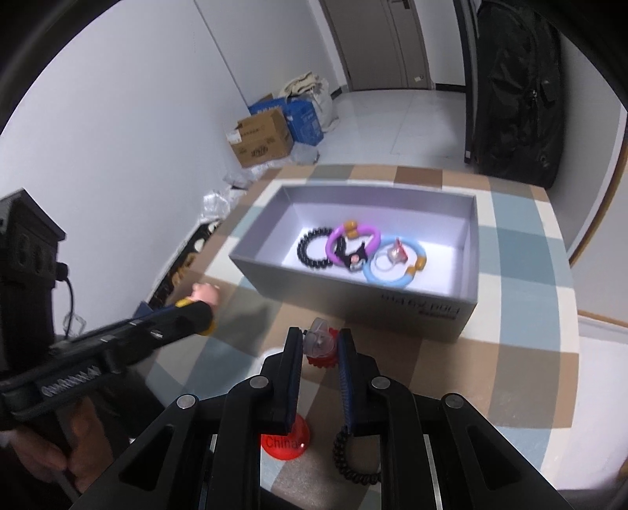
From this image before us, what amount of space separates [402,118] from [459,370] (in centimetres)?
165.7

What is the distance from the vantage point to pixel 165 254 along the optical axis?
0.91 meters

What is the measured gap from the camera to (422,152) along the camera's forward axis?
1017 millimetres

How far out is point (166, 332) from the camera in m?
0.11

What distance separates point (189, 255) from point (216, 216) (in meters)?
0.24

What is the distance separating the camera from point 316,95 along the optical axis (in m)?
1.16

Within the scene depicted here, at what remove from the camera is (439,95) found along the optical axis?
1503 mm

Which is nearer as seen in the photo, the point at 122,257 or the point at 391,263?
the point at 391,263

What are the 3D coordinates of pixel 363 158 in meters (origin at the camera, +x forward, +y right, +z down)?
(1.102, 0.213, -0.569)

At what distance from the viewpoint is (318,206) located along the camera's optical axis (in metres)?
0.24

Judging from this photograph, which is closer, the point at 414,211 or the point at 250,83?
the point at 414,211

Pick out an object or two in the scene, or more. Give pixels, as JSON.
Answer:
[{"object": "red-and-clear charm", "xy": [321, 342]}]

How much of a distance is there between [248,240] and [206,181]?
40.89 inches

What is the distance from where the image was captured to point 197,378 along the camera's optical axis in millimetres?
196

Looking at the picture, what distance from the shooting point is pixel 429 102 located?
4.670 ft

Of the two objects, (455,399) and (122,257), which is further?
(122,257)

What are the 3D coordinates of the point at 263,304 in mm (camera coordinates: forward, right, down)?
(228, -55, 30)

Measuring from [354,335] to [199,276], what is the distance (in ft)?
0.68
